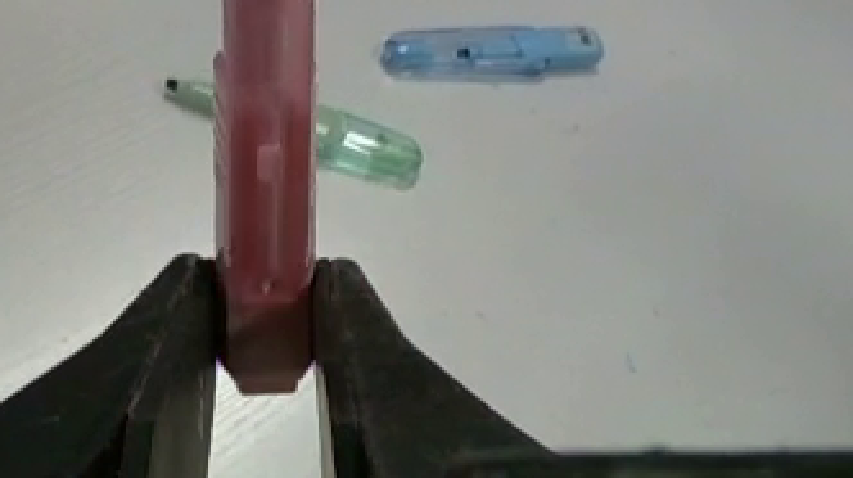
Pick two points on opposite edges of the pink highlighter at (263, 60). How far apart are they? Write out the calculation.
Actual size ≈ 1.2 cm
Endpoints: (217, 60), (314, 60)
Size in pixels = 314 − 217 = 97 px
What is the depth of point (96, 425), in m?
0.08
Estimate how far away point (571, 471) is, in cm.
3.3
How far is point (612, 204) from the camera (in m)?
0.47
